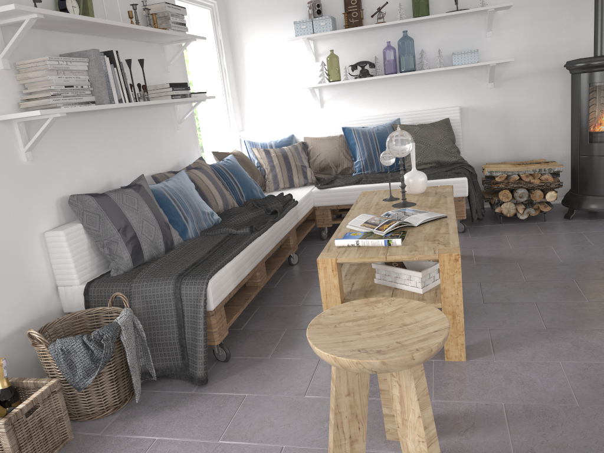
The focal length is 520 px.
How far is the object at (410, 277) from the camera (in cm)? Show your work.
Edge pixels: (374, 279), (439, 276)
Real size ≈ 30.5 cm
Apparent size = √((439 - 374)² + (279 - 276)²) = 65 px
Depth = focal length × real size / apparent size = 520 × 30.5 / 65 = 244.0 cm
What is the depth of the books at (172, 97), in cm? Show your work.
Edge pixels: (149, 98), (190, 95)
Real size ≈ 27.3 cm
Apparent size = √((190 - 149)² + (98 - 95)²) = 41 px
Depth = focal length × real size / apparent size = 520 × 27.3 / 41 = 346.2 cm
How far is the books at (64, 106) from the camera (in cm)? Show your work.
Edge pixels: (24, 108), (95, 103)
Real size ≈ 33.9 cm
Apparent size = √((95 - 24)² + (108 - 103)²) = 71 px
Depth = focal length × real size / apparent size = 520 × 33.9 / 71 = 248.3 cm
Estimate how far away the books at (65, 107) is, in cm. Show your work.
Edge pixels: (26, 109), (95, 104)
Real size ≈ 33.4 cm
Apparent size = √((95 - 26)² + (109 - 104)²) = 69 px
Depth = focal length × real size / apparent size = 520 × 33.4 / 69 = 251.7 cm
